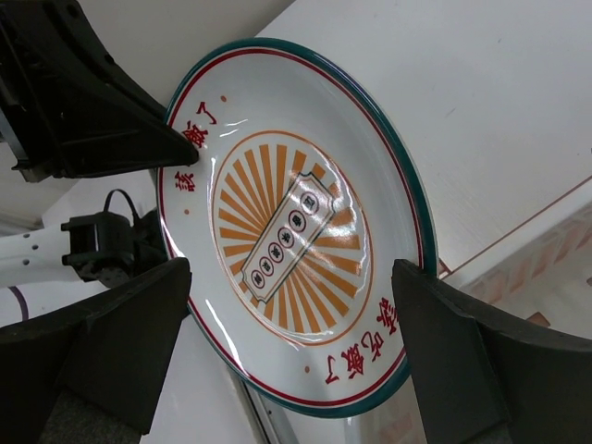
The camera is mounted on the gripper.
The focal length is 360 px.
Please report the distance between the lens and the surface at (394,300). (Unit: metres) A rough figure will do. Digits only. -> 0.15
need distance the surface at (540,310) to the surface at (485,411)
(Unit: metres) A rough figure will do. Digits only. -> 0.33
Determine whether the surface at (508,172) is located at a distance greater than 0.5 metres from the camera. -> no
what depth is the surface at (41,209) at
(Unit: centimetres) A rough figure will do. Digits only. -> 74
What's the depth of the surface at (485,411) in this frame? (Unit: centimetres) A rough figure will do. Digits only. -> 7
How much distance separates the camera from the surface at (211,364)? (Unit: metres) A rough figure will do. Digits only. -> 0.48
